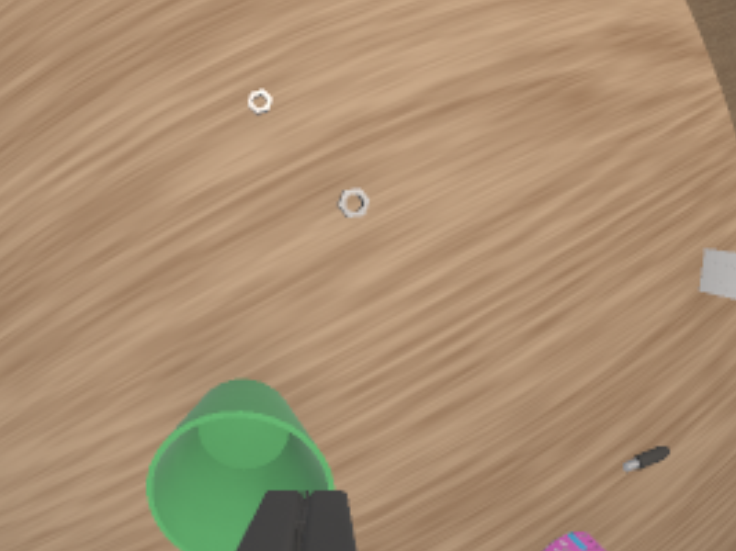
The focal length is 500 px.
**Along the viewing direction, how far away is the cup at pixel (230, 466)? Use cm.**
29.5 cm from the camera.

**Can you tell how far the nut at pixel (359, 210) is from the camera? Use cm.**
The camera is 28.9 cm from the nut at pixel (359, 210).

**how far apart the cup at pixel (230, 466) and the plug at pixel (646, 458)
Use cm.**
Somewhere around 33.6 cm.

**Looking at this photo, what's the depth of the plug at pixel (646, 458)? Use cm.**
Roughly 36.1 cm.

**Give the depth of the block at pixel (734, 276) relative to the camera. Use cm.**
Approximately 32.7 cm.

